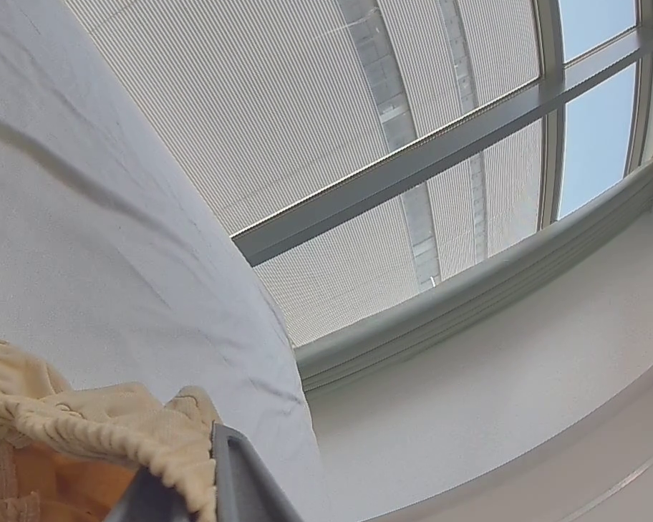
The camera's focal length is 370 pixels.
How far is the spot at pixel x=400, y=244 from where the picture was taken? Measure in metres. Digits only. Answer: 1.808
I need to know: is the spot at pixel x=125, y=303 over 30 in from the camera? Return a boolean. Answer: False
